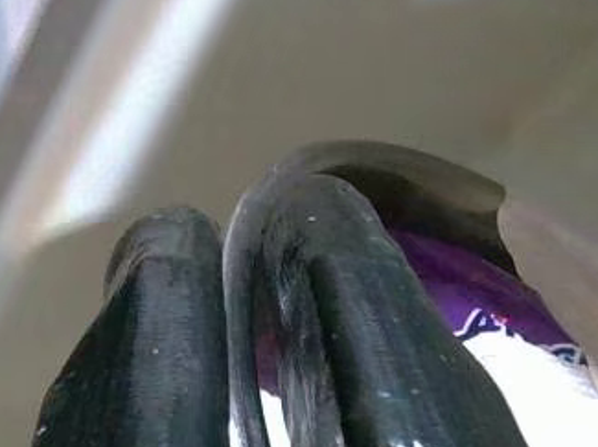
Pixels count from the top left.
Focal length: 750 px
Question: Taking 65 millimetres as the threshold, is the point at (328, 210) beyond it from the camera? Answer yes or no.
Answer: Yes.

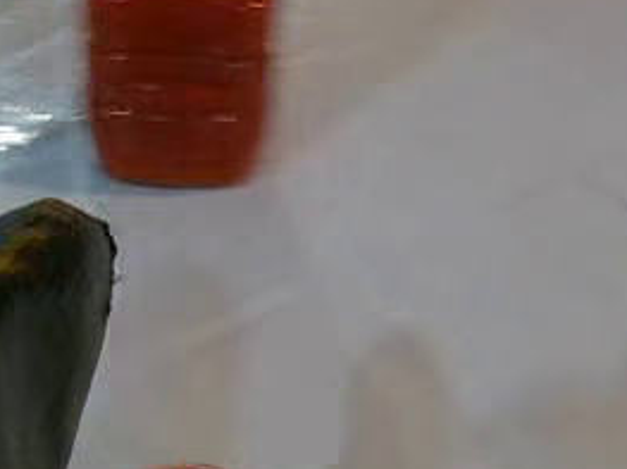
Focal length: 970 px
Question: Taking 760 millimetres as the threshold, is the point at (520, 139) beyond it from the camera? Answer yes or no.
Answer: No.

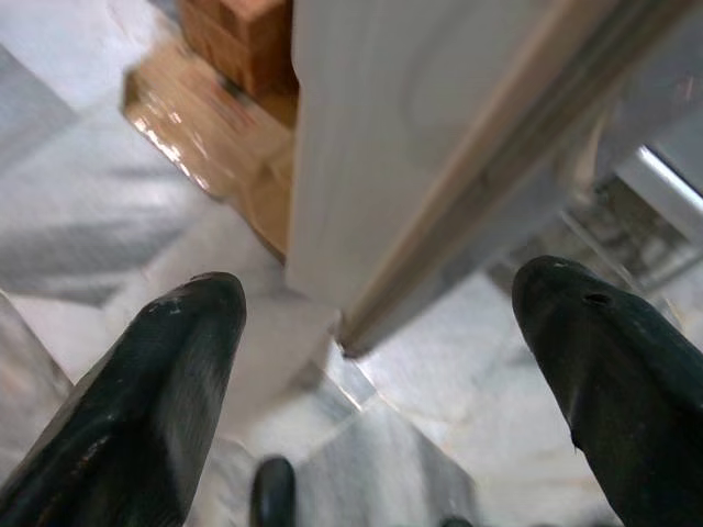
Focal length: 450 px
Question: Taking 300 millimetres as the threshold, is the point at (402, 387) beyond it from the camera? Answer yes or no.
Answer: Yes.

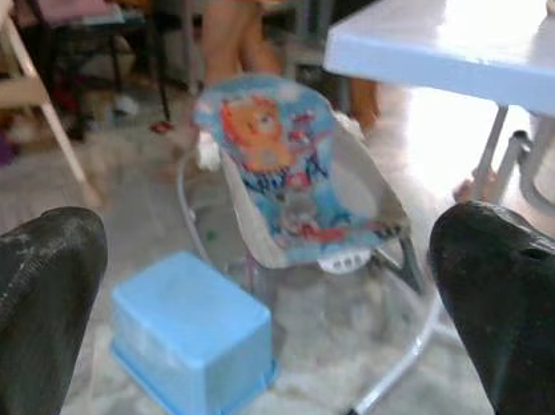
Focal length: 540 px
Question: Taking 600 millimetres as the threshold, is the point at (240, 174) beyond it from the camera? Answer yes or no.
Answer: Yes.

